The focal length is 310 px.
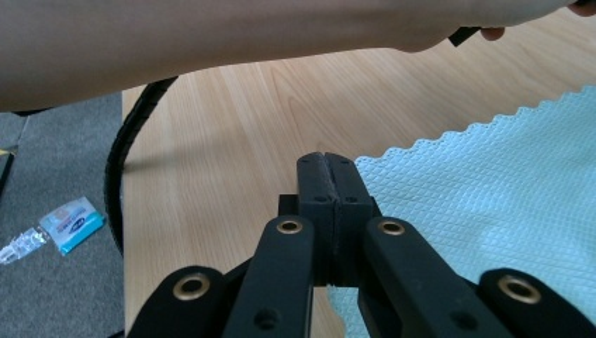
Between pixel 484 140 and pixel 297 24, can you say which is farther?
pixel 484 140

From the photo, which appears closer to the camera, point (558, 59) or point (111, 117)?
point (558, 59)

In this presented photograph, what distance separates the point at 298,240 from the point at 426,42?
0.12 meters

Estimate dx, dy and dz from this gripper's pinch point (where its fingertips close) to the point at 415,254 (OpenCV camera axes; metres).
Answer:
(0.016, 0.011, -0.049)

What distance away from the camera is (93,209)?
0.98 m

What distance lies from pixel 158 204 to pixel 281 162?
8.6 centimetres

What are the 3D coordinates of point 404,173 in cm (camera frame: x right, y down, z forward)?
(6.4, 0.3, 18.4)

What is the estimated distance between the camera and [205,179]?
0.684ft

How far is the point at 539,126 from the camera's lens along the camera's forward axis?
206mm

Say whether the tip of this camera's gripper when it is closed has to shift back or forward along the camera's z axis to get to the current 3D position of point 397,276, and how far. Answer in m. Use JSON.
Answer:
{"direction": "back", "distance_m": 0.055}

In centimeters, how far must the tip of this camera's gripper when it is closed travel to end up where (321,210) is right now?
3.2

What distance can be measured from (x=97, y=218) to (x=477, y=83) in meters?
1.07

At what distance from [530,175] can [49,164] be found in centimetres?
142.6

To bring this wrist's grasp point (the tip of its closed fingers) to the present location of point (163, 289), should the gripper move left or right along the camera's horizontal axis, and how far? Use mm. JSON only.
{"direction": "left", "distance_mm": 34}

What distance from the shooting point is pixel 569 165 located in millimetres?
193

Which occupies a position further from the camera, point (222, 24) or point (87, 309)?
point (87, 309)

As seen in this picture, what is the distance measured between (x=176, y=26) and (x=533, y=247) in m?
0.20

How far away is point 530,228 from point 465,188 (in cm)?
3.9

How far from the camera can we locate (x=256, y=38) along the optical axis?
0.398 ft

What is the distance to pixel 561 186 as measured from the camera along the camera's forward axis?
18.6cm

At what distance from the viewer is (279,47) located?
128mm

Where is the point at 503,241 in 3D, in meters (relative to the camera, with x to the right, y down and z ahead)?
(0.113, 0.040, 0.166)

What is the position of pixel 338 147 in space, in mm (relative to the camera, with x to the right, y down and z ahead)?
(29, -15, 220)

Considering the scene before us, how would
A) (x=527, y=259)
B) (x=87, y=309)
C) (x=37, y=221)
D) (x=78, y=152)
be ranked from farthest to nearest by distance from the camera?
1. (x=78, y=152)
2. (x=37, y=221)
3. (x=87, y=309)
4. (x=527, y=259)

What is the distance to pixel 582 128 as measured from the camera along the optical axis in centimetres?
20.4

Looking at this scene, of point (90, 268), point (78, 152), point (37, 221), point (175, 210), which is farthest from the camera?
point (78, 152)

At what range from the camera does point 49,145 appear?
47.04 inches
